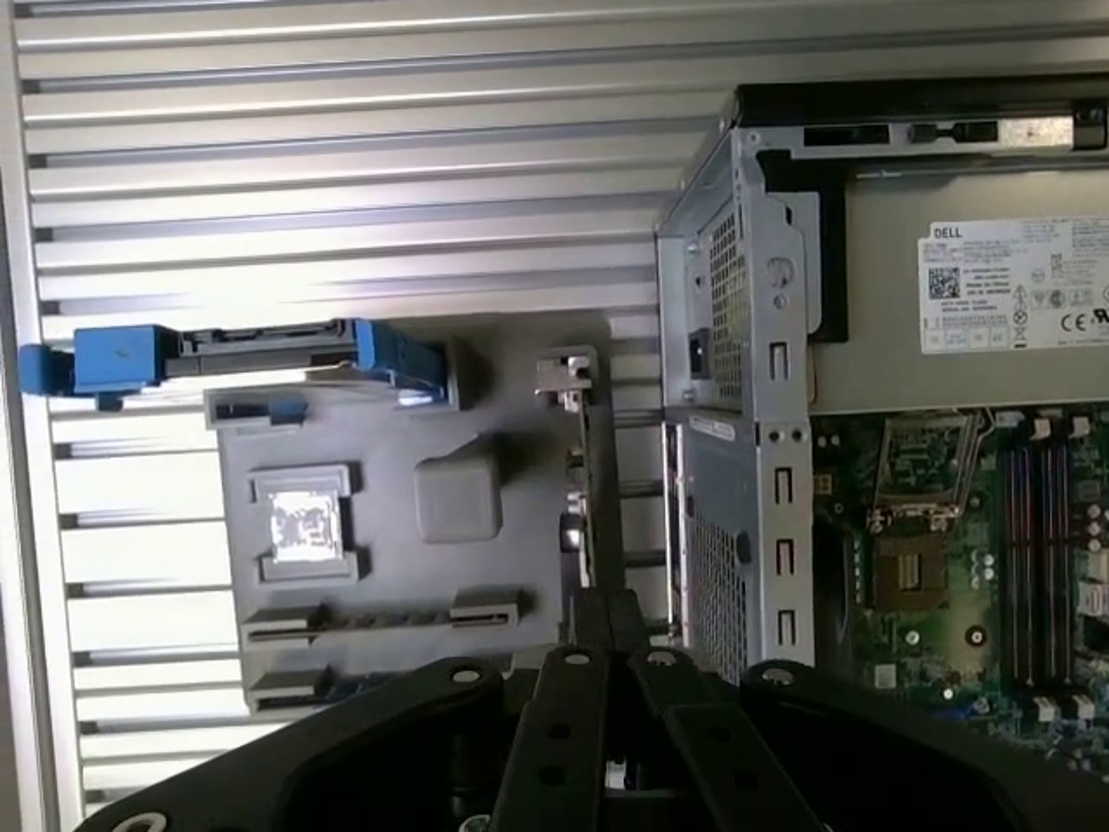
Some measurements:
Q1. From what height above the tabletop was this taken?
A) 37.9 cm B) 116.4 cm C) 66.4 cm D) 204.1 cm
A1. A

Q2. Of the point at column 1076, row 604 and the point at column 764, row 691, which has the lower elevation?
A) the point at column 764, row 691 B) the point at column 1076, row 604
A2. B

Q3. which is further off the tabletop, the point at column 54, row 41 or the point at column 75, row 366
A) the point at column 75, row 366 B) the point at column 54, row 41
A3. A

